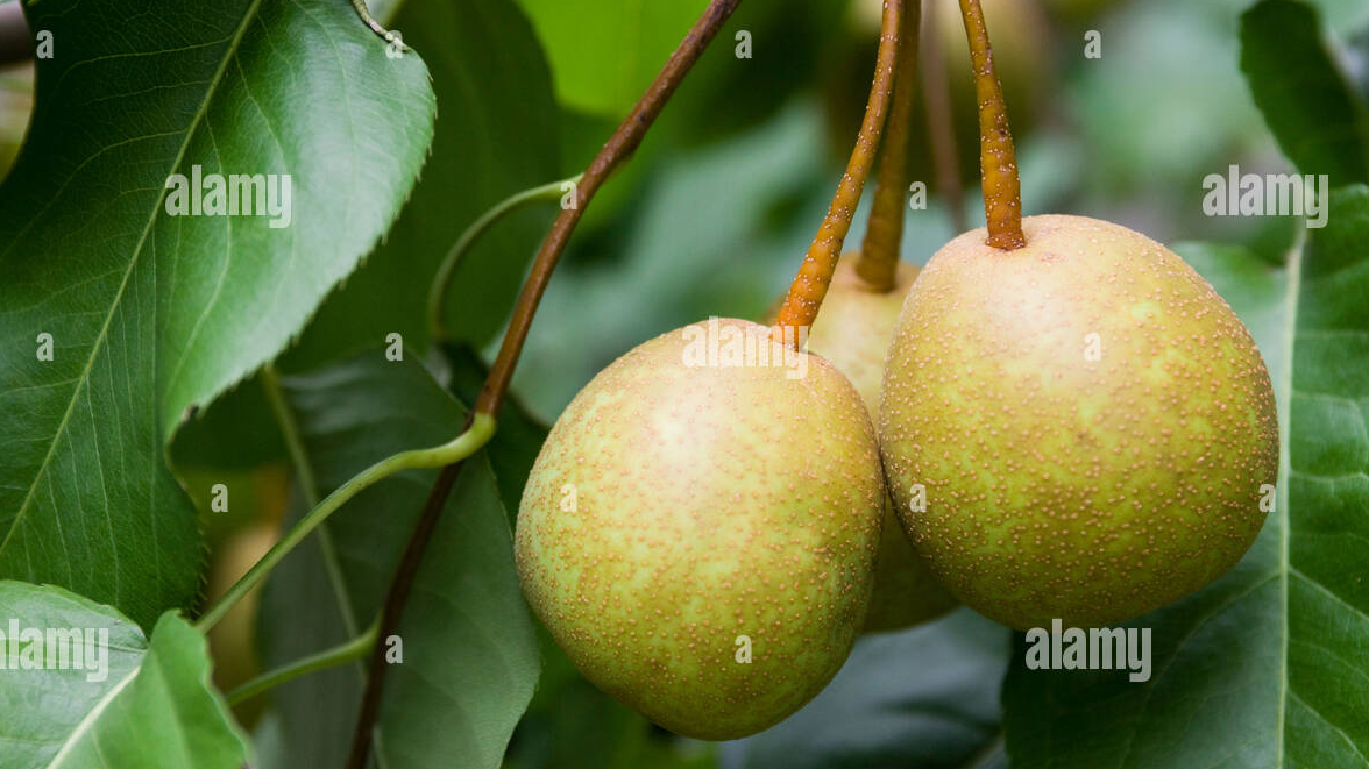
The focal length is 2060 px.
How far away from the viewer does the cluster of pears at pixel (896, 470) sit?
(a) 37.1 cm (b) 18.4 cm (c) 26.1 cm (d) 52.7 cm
(c)
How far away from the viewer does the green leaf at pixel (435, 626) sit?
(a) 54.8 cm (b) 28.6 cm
(b)
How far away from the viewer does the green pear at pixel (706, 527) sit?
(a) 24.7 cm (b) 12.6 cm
(a)
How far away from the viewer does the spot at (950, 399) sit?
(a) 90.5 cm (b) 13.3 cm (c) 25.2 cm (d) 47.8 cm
(c)
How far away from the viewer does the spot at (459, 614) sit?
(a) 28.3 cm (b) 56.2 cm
(a)
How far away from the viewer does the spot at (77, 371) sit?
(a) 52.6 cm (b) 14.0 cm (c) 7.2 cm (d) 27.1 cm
(d)
